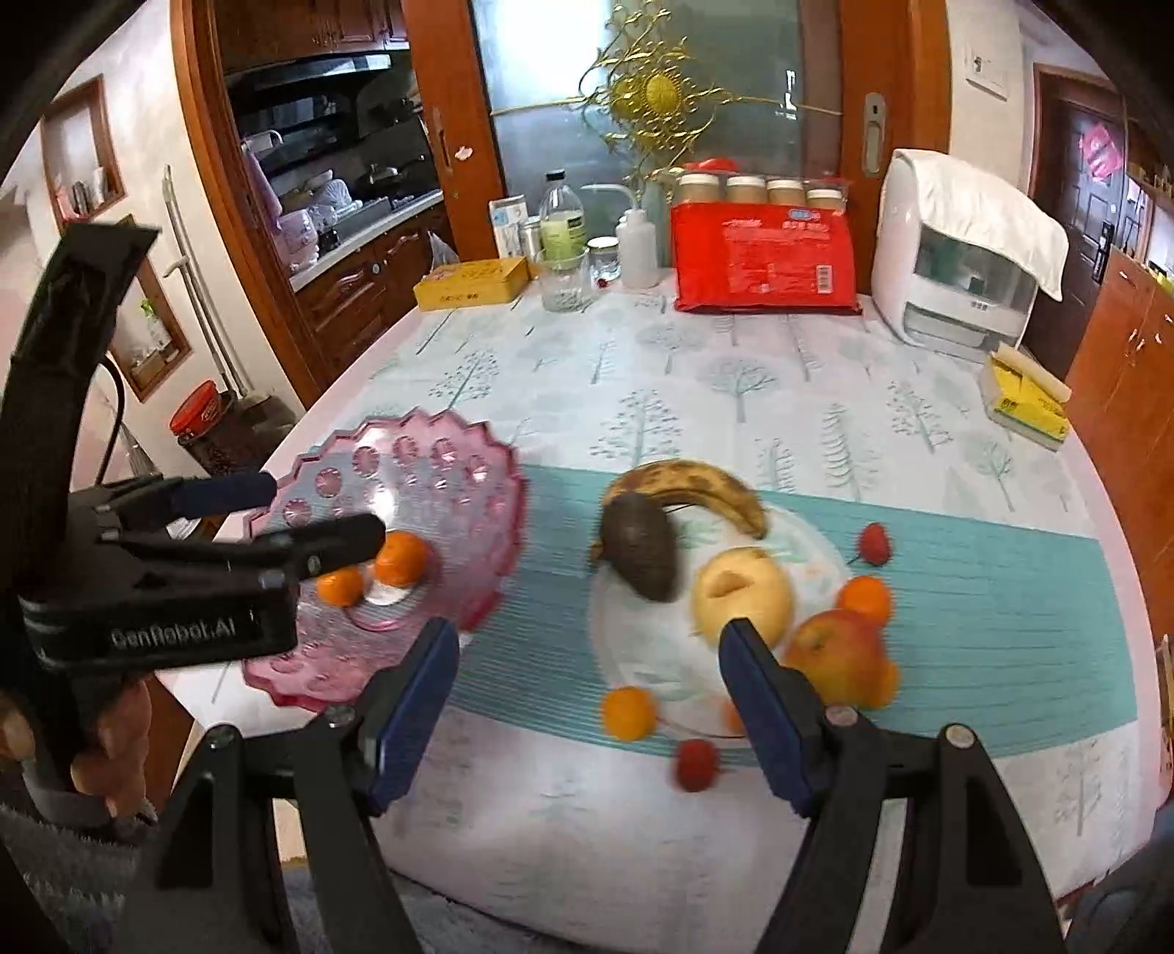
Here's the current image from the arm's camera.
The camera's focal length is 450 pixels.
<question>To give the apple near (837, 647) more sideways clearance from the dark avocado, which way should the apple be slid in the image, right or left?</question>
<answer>Right.</answer>
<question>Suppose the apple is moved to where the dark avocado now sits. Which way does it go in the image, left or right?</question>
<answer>Left.</answer>
